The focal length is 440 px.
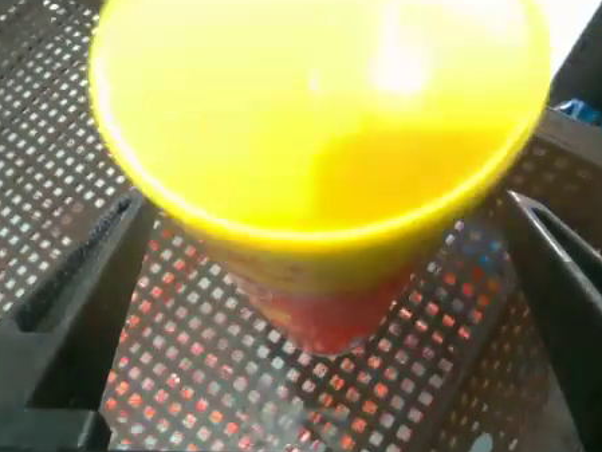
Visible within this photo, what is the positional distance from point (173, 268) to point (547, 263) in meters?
0.222

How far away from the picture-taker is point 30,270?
0.915 feet

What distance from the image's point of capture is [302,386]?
0.250 m

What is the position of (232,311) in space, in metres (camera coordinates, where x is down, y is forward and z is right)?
(0.052, 0.266, -0.042)

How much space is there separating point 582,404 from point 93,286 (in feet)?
0.335

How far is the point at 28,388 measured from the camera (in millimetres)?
67

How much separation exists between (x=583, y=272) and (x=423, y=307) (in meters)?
0.158

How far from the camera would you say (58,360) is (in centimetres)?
7.4

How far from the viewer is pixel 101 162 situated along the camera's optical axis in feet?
0.987

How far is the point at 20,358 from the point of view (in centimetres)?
7.2

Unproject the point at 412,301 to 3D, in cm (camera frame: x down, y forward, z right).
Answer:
(4.3, 25.5, 6.4)

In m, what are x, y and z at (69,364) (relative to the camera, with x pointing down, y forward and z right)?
(0.025, 0.078, -0.042)

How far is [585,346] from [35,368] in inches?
4.06

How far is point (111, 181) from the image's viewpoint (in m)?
0.295

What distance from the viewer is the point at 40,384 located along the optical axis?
6.9cm

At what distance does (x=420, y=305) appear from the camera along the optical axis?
254 millimetres

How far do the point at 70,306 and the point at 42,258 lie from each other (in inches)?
9.19

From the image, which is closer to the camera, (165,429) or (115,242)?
(115,242)

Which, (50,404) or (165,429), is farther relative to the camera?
(165,429)

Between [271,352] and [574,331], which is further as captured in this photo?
[271,352]
